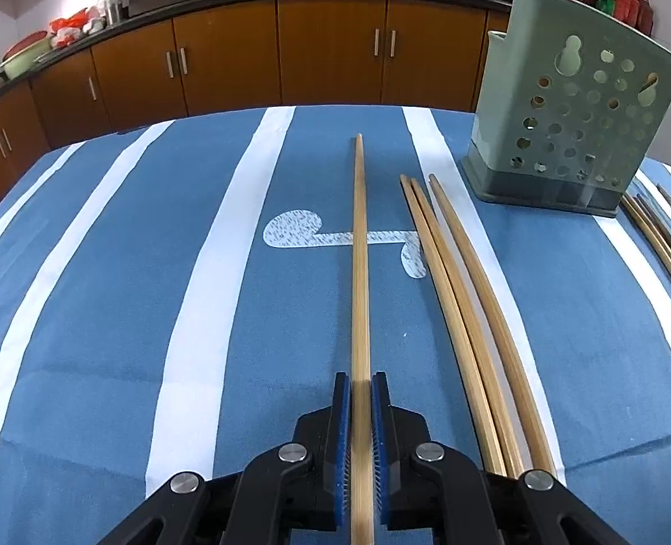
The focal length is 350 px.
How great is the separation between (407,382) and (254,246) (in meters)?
0.11

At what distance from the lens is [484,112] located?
0.20 meters

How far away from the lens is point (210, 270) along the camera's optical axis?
0.17m

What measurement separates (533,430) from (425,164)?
0.632 feet

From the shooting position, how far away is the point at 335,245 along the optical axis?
0.18 metres

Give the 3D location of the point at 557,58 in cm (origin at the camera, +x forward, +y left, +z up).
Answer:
(13.3, -11.4, 11.8)

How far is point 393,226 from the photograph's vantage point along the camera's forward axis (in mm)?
193

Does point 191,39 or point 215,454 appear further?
point 191,39

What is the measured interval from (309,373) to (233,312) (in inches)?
1.85

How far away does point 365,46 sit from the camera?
1079 millimetres

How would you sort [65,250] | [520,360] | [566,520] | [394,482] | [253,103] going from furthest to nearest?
[253,103] > [65,250] > [520,360] > [394,482] > [566,520]

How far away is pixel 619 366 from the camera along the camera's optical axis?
0.412 feet

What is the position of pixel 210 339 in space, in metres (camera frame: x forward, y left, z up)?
(0.144, 0.055, -0.028)

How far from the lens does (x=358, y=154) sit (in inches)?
9.52

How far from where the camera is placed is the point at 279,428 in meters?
0.12

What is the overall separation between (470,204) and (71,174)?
36.0 cm

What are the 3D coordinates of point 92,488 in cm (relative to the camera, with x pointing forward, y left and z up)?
(9.4, 9.9, -8.2)

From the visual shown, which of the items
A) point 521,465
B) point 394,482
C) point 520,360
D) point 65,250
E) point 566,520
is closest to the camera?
point 566,520

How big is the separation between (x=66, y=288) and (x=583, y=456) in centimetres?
27.8

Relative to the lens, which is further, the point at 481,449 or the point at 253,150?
the point at 253,150

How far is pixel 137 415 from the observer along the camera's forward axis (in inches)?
4.65

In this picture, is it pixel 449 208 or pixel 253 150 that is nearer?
pixel 449 208

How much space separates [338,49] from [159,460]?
4.313 ft
